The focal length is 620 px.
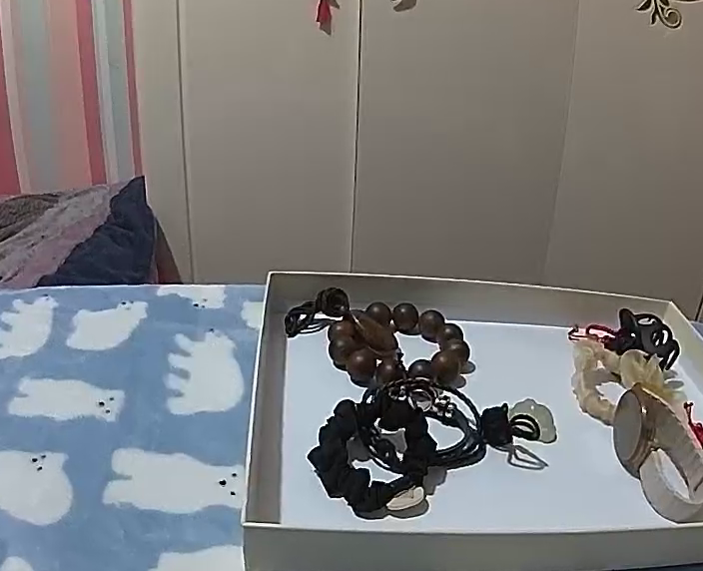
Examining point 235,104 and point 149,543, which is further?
point 235,104

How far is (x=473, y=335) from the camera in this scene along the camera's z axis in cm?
45.2

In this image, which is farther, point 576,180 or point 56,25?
point 56,25

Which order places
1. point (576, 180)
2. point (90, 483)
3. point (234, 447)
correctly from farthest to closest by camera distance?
point (576, 180)
point (234, 447)
point (90, 483)

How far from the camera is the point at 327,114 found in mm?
1104

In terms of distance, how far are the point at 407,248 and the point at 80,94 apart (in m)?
1.077

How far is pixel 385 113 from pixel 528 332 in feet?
2.411

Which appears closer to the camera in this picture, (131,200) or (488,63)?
(488,63)

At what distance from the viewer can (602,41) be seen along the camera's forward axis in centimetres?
104.9

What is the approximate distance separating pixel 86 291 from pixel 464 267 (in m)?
0.891

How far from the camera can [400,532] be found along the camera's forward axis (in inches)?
9.32

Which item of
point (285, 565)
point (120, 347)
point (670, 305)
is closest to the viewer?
point (285, 565)

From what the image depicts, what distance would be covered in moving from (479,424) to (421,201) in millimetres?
875

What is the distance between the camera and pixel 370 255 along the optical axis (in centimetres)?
122.6

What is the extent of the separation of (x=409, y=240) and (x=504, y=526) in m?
0.951

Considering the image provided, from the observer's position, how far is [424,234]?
3.969 feet

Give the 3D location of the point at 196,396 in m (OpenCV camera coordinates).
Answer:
(-0.094, 0.066, 0.362)

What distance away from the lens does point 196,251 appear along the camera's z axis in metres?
1.206

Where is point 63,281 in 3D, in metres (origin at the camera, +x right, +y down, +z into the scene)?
(-0.474, -0.023, 0.948)

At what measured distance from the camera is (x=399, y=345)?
0.431 meters

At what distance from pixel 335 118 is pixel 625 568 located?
3.182ft

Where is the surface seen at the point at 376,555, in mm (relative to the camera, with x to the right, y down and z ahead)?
(12, 113, 242)

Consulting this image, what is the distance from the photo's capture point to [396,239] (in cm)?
121.4
